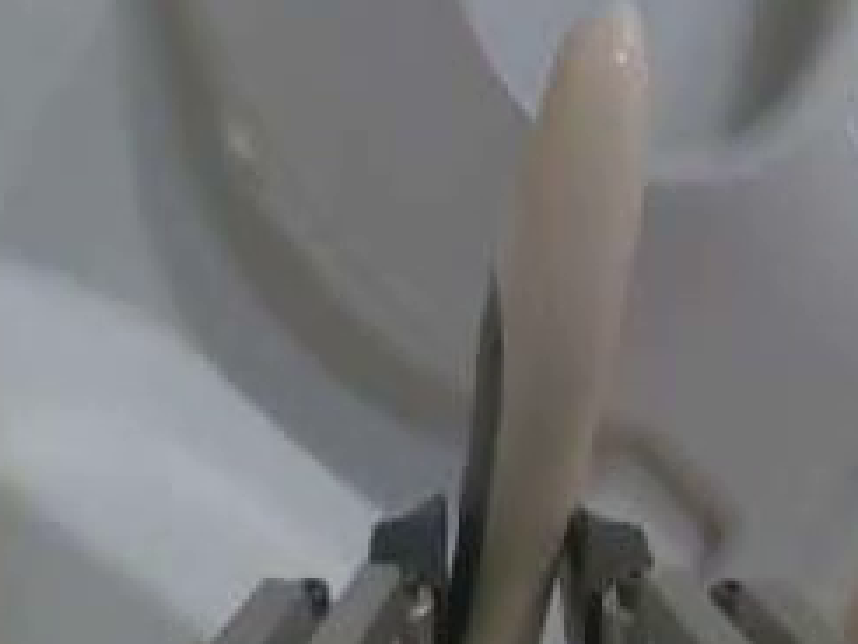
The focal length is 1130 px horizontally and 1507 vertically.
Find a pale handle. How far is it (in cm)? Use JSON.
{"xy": [558, 264], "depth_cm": 16.5}
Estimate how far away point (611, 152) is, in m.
0.162
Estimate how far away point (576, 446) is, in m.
0.171
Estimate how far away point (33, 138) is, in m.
0.317
